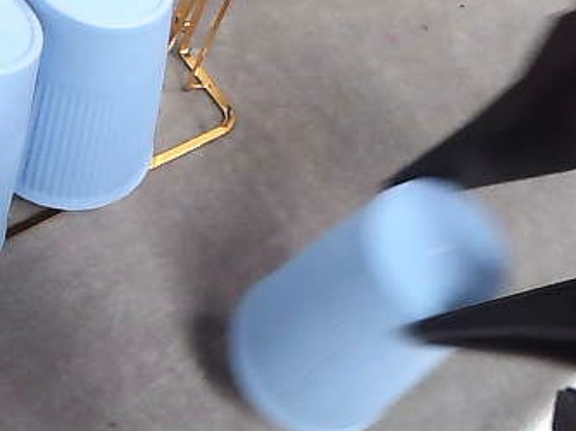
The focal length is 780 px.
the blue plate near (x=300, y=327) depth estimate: Not in frame
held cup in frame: Y
